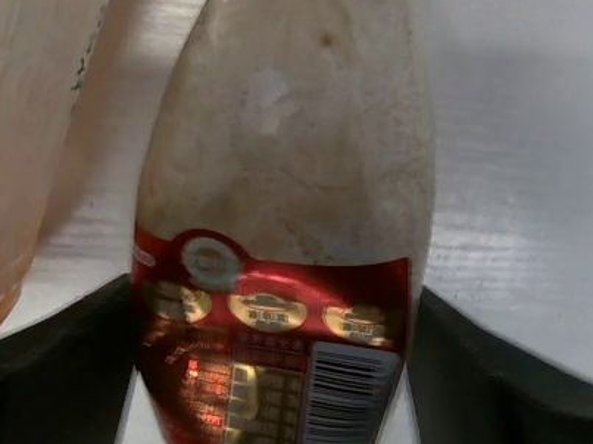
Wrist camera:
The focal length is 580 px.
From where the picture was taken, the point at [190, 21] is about 13.2 centimetres away.
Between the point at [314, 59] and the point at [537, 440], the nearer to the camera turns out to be the point at [537, 440].
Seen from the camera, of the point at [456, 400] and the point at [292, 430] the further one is the point at [292, 430].
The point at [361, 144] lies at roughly 10.3 centimetres from the camera.
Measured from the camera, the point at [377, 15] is 10.1 centimetres away.
